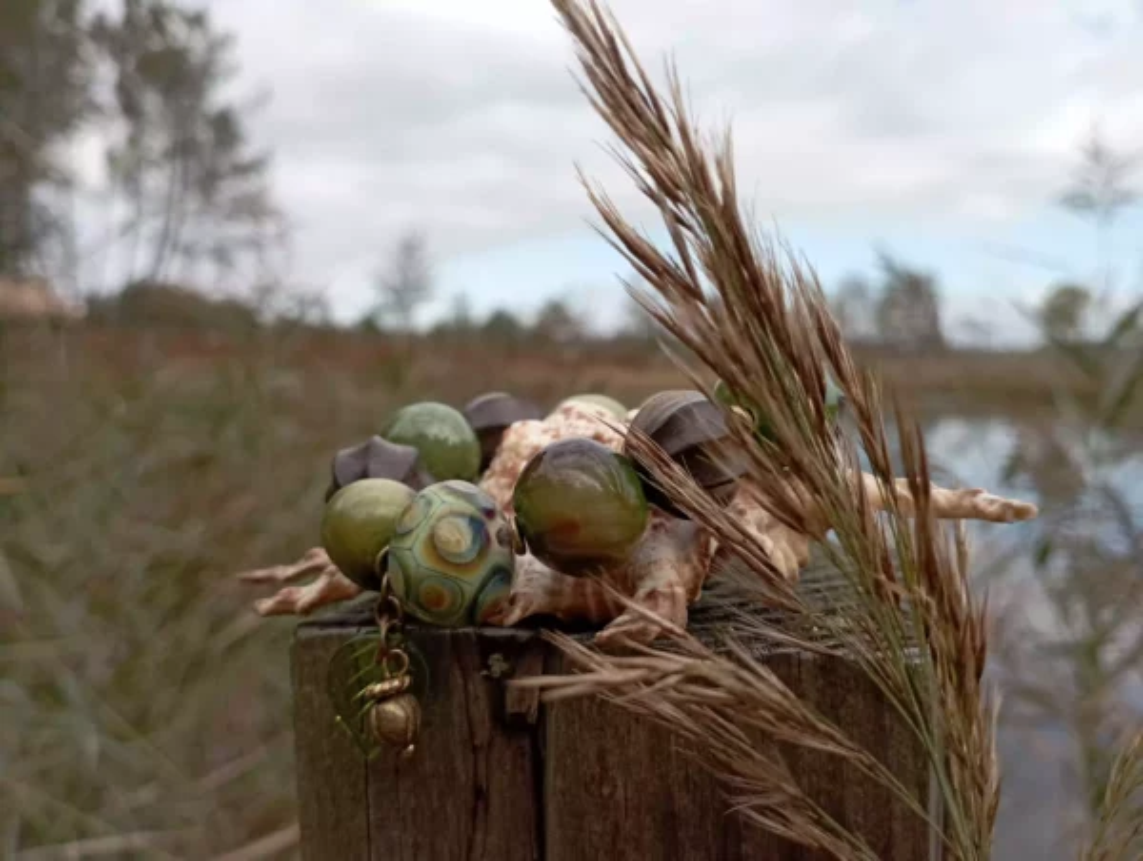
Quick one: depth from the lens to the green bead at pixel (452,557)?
Around 19.4 centimeters
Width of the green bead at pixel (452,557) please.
Around 1.8 centimeters
